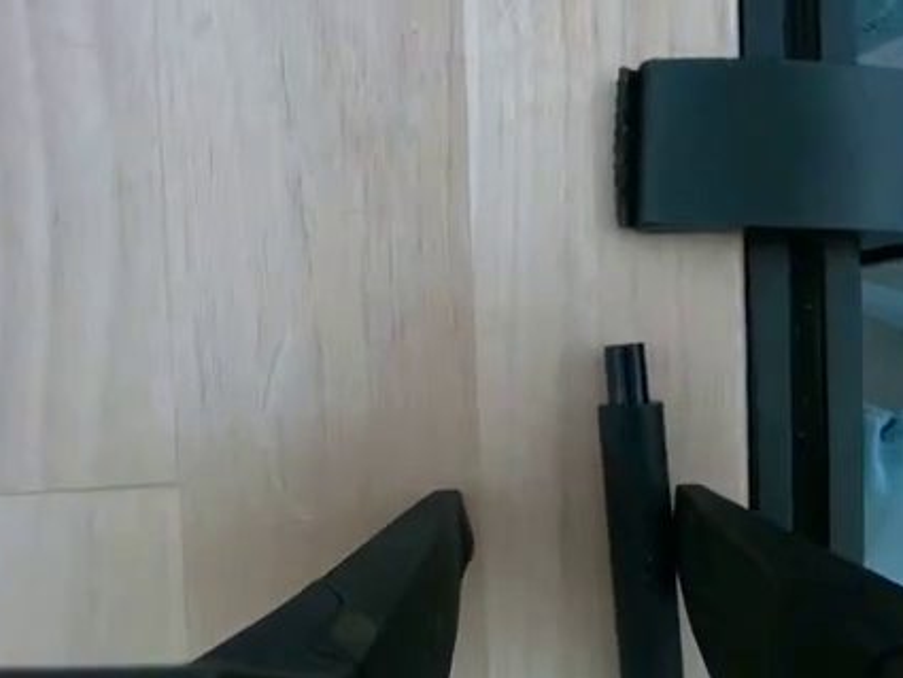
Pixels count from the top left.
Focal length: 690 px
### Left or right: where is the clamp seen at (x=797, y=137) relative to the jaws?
Right

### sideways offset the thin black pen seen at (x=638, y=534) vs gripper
Right: 0.9 centimeters

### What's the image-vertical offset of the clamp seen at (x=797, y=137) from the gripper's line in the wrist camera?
Up: 5.6 centimeters

